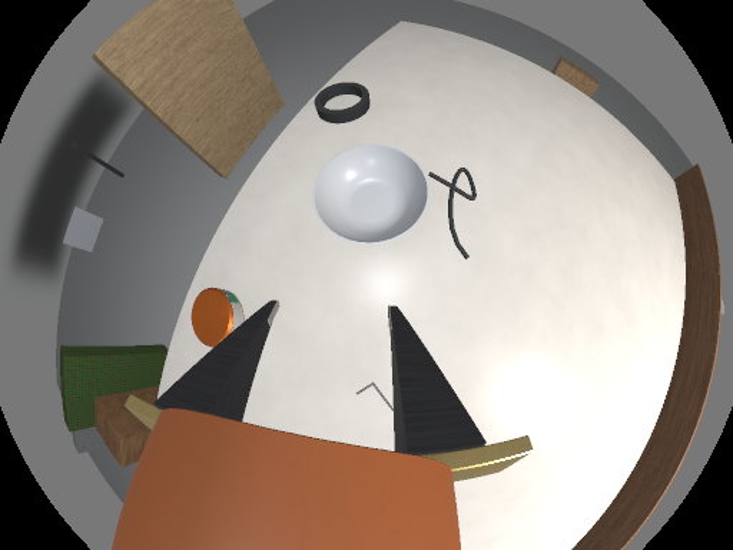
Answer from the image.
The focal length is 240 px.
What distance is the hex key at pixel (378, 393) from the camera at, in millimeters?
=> 281 mm
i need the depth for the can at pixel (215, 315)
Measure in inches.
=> 11.2 in
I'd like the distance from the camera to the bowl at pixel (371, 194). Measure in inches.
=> 12.8 in
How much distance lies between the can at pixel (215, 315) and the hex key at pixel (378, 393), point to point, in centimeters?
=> 24.2 cm
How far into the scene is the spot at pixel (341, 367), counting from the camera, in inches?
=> 11.5 in
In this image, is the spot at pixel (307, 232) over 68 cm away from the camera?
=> No
